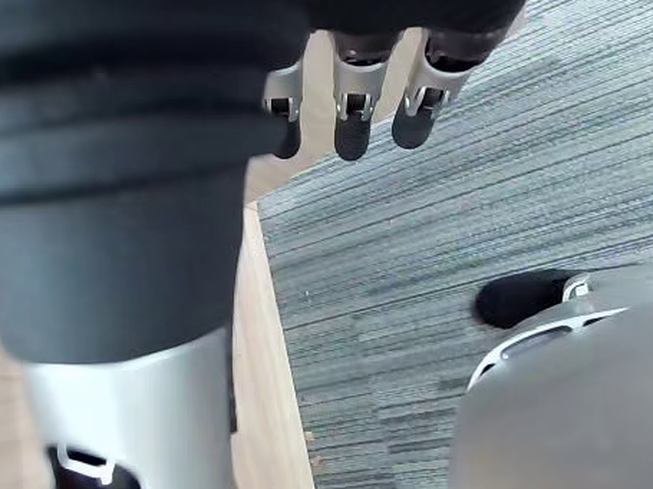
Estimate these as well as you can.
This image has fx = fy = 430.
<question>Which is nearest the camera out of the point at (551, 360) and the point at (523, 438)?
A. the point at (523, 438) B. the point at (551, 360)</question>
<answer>A. the point at (523, 438)</answer>
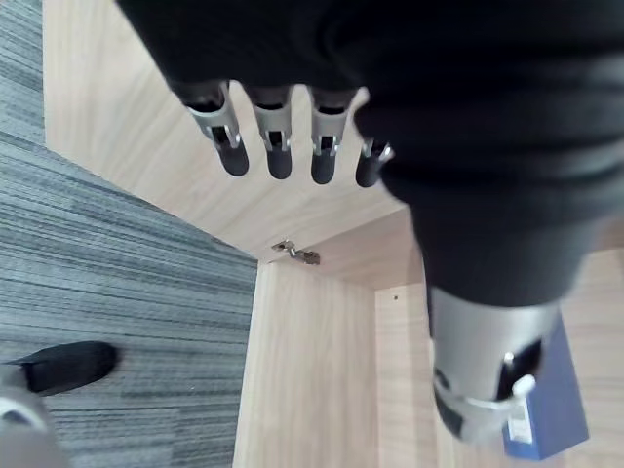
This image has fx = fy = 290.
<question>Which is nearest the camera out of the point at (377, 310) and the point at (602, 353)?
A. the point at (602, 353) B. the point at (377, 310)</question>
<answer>A. the point at (602, 353)</answer>
